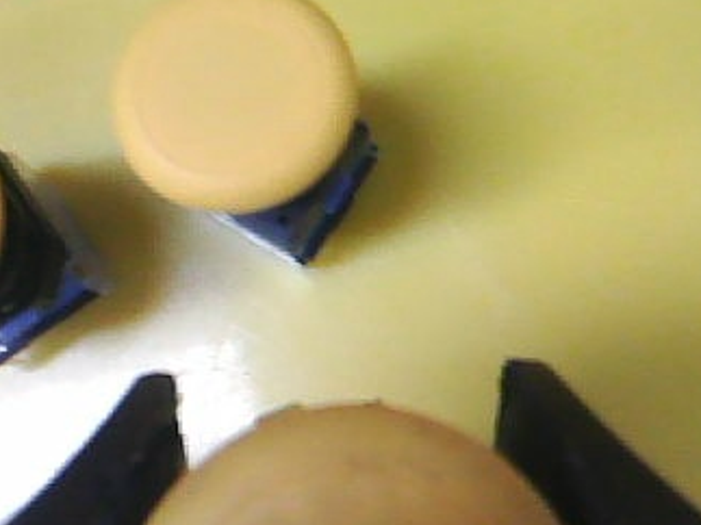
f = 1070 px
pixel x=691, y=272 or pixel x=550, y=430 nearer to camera pixel x=550, y=430
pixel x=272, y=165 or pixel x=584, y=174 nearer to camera pixel x=272, y=165
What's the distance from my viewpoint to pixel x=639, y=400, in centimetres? 23
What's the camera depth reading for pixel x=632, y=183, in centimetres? 23
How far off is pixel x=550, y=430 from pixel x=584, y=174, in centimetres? 14
